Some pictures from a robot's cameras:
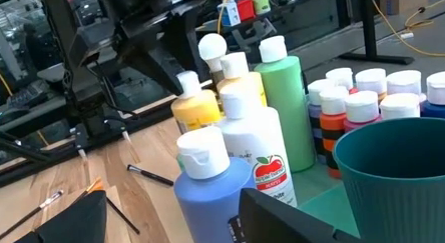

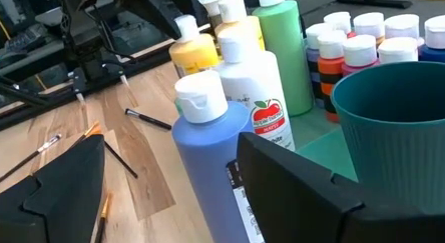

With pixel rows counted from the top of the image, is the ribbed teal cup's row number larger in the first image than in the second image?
yes
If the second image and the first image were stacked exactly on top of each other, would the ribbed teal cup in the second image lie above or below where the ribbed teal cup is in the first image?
above
